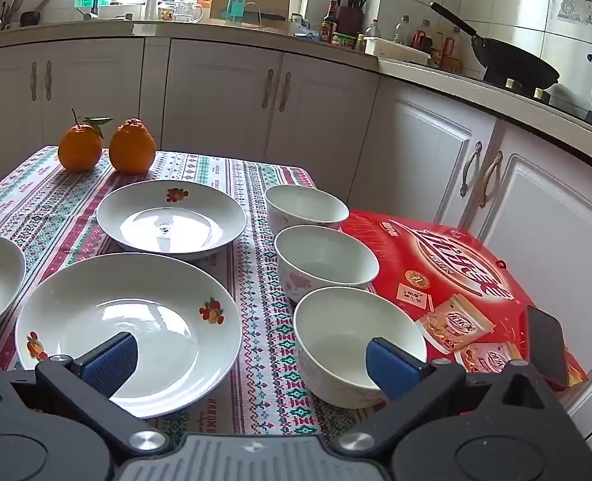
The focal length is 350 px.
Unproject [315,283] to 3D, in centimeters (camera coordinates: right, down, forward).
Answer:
(1.8, 3.9, 32.1)

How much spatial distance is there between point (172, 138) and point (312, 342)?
108.5 cm

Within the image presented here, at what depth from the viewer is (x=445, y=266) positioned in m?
0.539

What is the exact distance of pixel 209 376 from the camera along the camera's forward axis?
24.0 cm

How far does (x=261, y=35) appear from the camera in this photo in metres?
1.032

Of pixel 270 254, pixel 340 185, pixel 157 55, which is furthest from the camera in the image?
pixel 340 185

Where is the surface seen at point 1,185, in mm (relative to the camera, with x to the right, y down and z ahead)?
(-476, -98, 429)

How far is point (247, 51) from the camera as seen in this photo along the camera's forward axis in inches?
42.29

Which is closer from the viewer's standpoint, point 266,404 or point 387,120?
point 266,404

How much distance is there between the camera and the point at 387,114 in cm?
118.8

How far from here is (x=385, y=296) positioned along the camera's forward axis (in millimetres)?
435

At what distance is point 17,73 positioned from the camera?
856mm

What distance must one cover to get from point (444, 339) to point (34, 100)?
1.365 metres

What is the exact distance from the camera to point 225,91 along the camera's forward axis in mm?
1134

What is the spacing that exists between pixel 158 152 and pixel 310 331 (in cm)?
52.0

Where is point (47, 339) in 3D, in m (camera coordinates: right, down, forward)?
(-0.195, 0.079, 0.225)

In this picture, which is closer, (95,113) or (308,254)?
(308,254)

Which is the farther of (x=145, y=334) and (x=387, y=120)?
(x=387, y=120)

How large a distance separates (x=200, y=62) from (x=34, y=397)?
3.955 ft

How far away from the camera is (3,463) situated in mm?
34

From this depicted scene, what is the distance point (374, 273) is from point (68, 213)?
39.4 centimetres

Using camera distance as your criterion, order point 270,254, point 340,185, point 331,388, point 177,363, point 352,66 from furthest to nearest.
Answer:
point 340,185, point 352,66, point 270,254, point 177,363, point 331,388

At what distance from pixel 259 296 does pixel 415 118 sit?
0.904m
